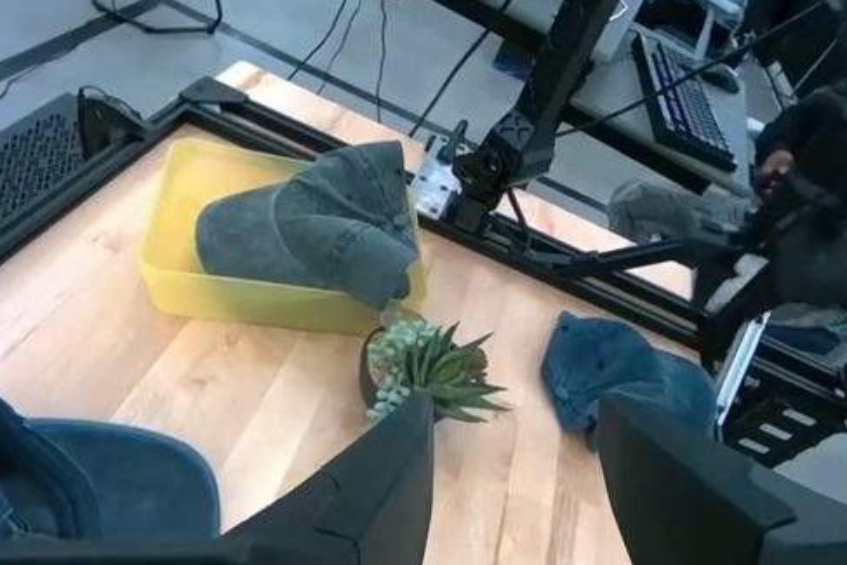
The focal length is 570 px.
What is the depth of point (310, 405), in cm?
50.4
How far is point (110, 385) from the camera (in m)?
0.452
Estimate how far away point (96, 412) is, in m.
0.435
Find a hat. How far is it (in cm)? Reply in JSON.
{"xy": [310, 232], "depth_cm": 49.8}
